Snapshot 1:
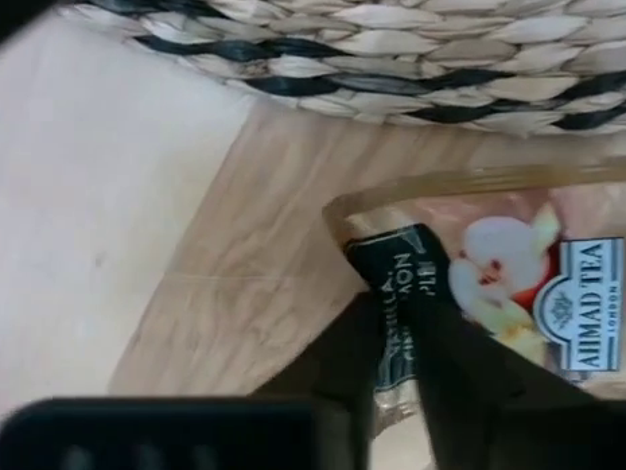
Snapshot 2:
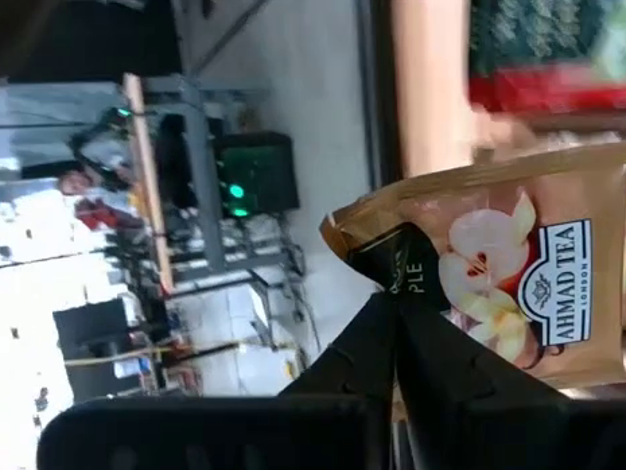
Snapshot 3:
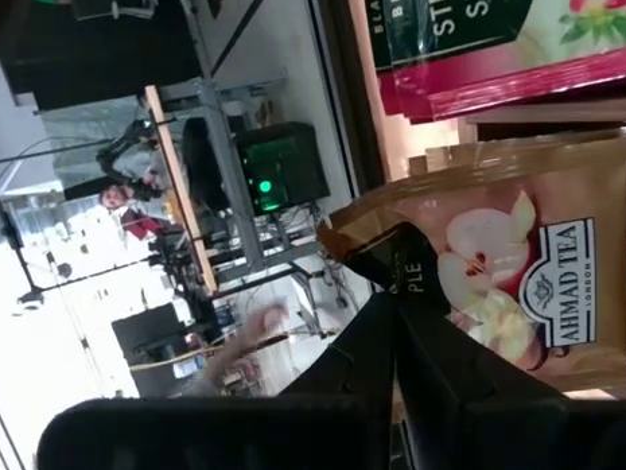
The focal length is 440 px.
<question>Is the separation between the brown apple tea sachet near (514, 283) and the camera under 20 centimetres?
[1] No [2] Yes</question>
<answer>[2] Yes</answer>
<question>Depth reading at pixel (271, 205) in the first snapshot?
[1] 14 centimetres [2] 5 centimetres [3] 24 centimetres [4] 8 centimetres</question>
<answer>[4] 8 centimetres</answer>
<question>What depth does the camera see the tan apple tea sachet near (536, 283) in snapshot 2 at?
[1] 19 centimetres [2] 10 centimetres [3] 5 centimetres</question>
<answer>[2] 10 centimetres</answer>
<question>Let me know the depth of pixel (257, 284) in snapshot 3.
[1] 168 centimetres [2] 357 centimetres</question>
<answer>[2] 357 centimetres</answer>
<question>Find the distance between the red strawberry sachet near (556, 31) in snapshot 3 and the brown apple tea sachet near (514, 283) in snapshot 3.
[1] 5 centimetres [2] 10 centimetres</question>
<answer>[1] 5 centimetres</answer>
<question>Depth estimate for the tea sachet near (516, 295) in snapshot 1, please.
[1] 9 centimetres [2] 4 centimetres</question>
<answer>[1] 9 centimetres</answer>
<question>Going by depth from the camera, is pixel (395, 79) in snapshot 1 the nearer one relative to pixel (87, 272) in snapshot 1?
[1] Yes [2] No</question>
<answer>[1] Yes</answer>
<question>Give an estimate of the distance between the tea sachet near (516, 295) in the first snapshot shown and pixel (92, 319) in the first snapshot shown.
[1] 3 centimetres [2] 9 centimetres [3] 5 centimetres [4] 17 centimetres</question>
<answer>[2] 9 centimetres</answer>
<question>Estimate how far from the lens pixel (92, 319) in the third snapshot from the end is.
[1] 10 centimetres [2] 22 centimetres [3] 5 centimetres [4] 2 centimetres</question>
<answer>[1] 10 centimetres</answer>
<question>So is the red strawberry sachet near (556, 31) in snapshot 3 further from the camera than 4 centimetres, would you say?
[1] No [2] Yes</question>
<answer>[2] Yes</answer>
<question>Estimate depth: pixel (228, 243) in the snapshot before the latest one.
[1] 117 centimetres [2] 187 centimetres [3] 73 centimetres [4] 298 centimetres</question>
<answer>[4] 298 centimetres</answer>
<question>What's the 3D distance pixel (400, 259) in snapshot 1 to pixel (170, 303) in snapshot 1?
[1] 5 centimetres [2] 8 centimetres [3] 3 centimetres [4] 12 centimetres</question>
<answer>[1] 5 centimetres</answer>
